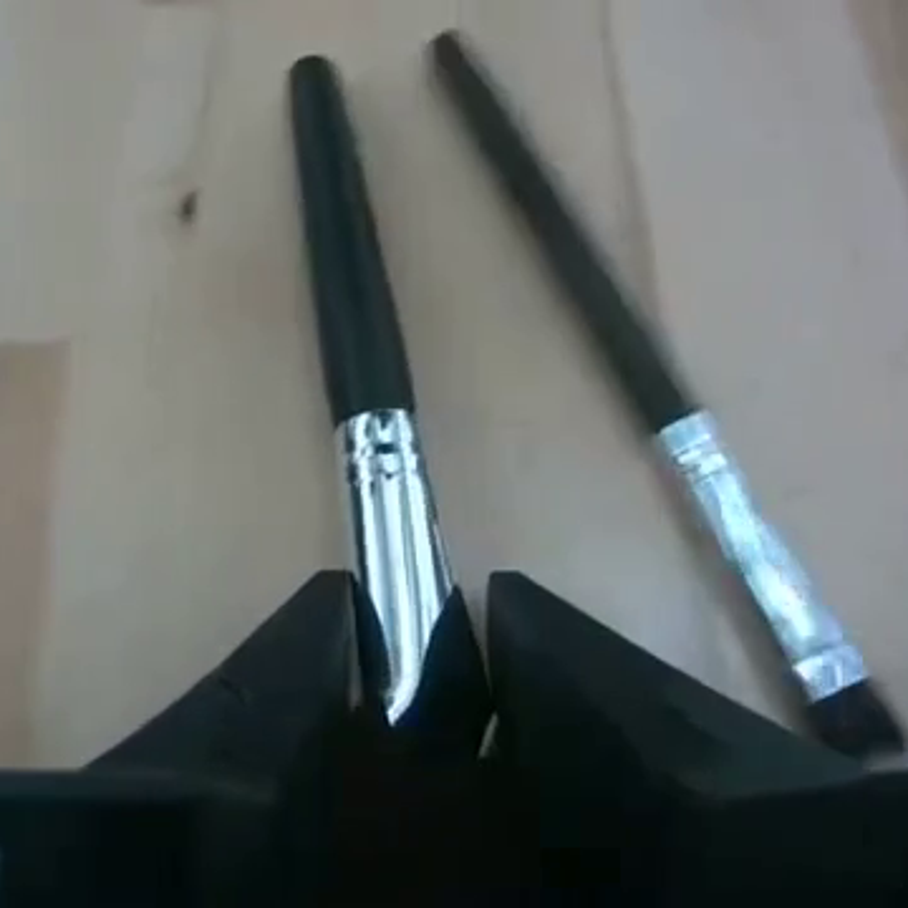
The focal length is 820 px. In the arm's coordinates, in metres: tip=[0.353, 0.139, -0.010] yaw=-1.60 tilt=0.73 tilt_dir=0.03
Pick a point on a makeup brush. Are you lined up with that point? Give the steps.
Makeup brush: pixel (851, 717)
Going straight down, the gripper lands at: (419, 597)
Error right in the picture ≈ 0.054 m
Error up in the picture ≈ -0.015 m
Picture right, in the arm's axes = (cos(yaw), sin(yaw)) = (cos(-1.60), sin(-1.60)) = (-0.029, -1.000)
Picture up, in the arm's axes = (-sin(yaw), cos(yaw)) = (1.000, -0.029)
Move = error right × picture right + error up × picture up = 0.054 × (-0.029, -1.000) + (-0.015) × (1.000, -0.029) = (-0.017, -0.054) m
Target = tip + move = (0.353, 0.139) + (-0.017, -0.054) = (0.336, 0.085) m
Length of the move = √((-0.017)² + (-0.054)²) = 0.057 m
Lined up (within 0.02 m)? 0.057 ≥ 0.02, so no
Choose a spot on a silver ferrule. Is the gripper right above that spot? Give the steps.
Silver ferrule: pixel (828, 664)
Going straight down, the gripper lands at: (419, 597)
Error right in the picture ≈ 0.053 m
Error up in the picture ≈ -0.008 m
Picture right, in the arm's axes = (cos(yaw), sin(yaw)) = (cos(-1.60), sin(-1.60)) = (-0.029, -1.000)
Picture up, in the arm's axes = (-sin(yaw), cos(yaw)) = (1.000, -0.029)
Move = error right × picture right + error up × picture up = 0.053 × (-0.029, -1.000) + (-0.008) × (1.000, -0.029) = (-0.010, -0.053) m
Target = tip + move = (0.353, 0.139) + (-0.010, -0.053) = (0.343, 0.086) m
Length of the move = √((-0.010)² + (-0.053)²) = 0.054 m
Lined up (within 0.02 m)? 0.054 ≥ 0.02, so no
